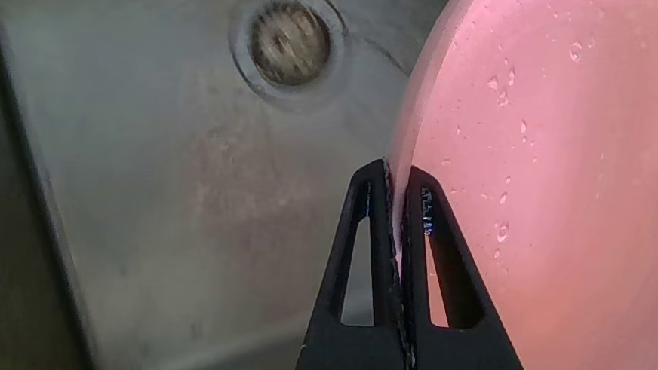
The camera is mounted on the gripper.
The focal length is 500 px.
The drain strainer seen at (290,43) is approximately 0.083 m in width.
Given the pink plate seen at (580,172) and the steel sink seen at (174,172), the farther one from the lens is the steel sink.
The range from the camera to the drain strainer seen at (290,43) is 0.486 m.
